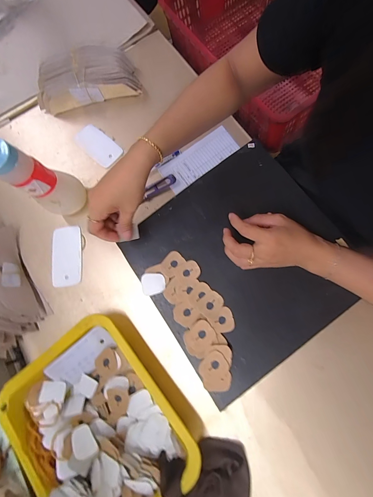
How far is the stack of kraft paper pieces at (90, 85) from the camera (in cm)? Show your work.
Edge pixels: (37, 98), (137, 73)
Real size ≈ 20.8 cm
Size in pixels = sqrt((137 - 37)^2 + (98 - 73)^2) = 103 px
Focal length ≈ 260 px
Distance from the camera = focal length * real size / size in pixels = 260 * 20.8 / 103 = 52.5 cm
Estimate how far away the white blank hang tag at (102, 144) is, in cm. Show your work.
Edge pixels: (81, 129), (115, 162)
Real size ≈ 9.4 cm
Size in pixels = sqrt((115 - 81)^2 + (162 - 129)^2) = 47 px
Distance from the camera = focal length * real size / size in pixels = 260 * 9.4 / 47 = 52.0 cm
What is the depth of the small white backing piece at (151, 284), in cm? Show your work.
Edge pixels: (141, 284), (166, 284)
Real size ≈ 4.0 cm
Size in pixels = 166 - 141 = 25 px
Distance from the camera = focal length * real size / size in pixels = 260 * 4.0 / 25 = 41.6 cm
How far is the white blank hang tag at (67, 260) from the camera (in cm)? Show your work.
Edge pixels: (67, 226), (67, 287)
Real size ≈ 10.6 cm
Size in pixels = 287 - 226 = 61 px
Distance from the camera = focal length * real size / size in pixels = 260 * 10.6 / 61 = 45.2 cm
